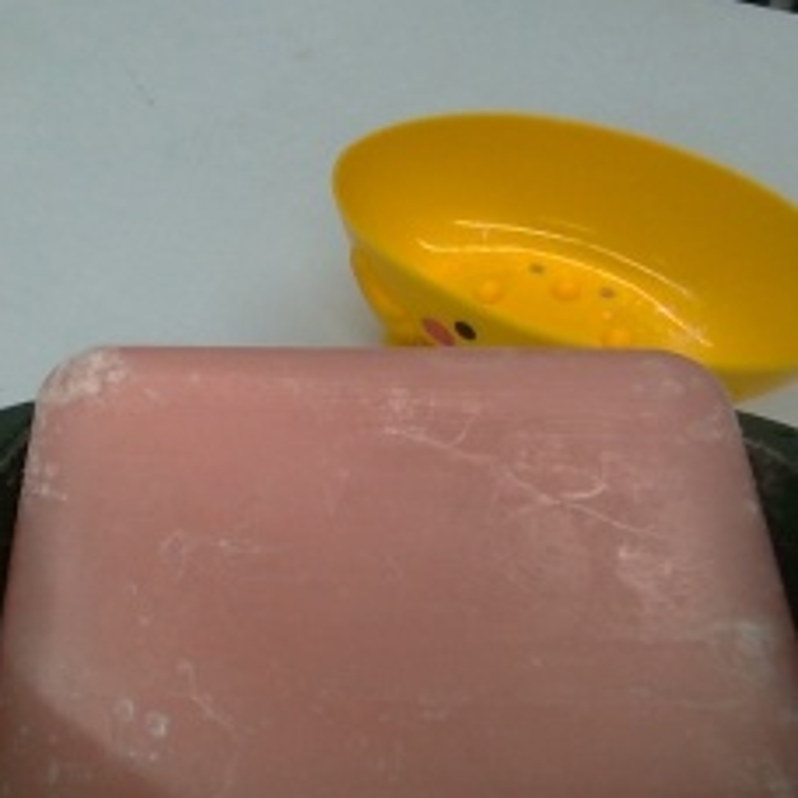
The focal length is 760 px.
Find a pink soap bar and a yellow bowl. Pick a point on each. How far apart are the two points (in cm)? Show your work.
Pink soap bar: pixel (397, 603), depth ≈ 6.6 cm
Yellow bowl: pixel (551, 232), depth ≈ 21.4 cm
Difference across the image ≈ 9.1 cm
Depth difference = 21.4 - 6.6 = 14.8 cm
Distance = √(difference across the image² + depth difference²) = √(9.1² + 14.8²) = 17.4 cm
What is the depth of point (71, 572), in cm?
6.8
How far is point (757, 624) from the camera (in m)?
0.066
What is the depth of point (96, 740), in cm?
6.2
